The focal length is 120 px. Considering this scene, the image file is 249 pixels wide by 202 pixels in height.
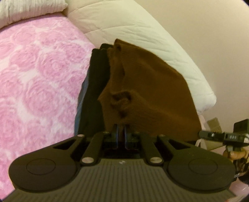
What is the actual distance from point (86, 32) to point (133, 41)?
10.15 inches

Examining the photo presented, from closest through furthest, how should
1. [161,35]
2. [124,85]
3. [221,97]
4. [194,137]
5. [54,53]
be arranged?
1. [124,85]
2. [194,137]
3. [54,53]
4. [161,35]
5. [221,97]

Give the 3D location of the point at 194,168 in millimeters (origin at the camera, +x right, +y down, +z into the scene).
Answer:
(38, 36, 46)

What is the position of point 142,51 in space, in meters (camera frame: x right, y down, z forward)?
(0.046, -0.120, 0.263)

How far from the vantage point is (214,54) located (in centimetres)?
46.5

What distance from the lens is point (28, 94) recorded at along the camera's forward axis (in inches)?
10.46

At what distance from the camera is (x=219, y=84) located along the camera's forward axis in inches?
20.74

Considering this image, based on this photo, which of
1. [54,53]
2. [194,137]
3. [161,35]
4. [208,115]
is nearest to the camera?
[194,137]

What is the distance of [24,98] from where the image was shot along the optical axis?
25.3 centimetres

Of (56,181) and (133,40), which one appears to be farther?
(133,40)

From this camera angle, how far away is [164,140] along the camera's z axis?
0.262 feet

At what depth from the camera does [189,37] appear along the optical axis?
1.624ft

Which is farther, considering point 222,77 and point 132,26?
point 222,77

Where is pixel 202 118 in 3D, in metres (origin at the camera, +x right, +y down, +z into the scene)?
(0.533, 0.119, 0.659)

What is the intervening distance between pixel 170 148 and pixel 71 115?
0.34 metres

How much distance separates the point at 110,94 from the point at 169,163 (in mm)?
154

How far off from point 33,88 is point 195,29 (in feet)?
2.51

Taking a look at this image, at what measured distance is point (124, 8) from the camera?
41.2 cm

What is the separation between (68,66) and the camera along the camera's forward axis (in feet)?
1.31

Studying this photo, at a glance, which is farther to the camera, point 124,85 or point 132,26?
point 132,26

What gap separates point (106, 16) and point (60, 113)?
454 mm

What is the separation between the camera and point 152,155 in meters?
0.06

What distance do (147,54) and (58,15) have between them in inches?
23.50
